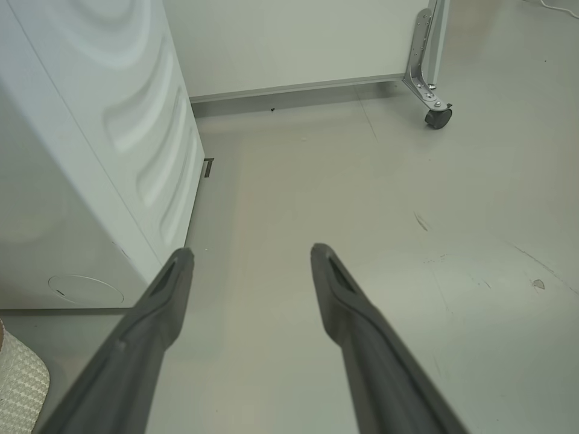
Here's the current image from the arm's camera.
Is the separation between the spot at (240,342) and the camera under 0.3m? (yes/no)
no

which one is more distant the spot at (84,300) or the spot at (397,97)
spot at (397,97)

Please tell me the depth of the spot at (565,283) as seen from the camera. [m] No need to be exact.
0.48

Is the spot at (187,360) more distant from the camera than 0.8m? (yes/no)
no

Please estimate how far the spot at (171,208) lies from the spot at (565,283). [m] No need to be exact.
0.63

distance camera the spot at (528,188)
[m] No need to be exact.
0.61

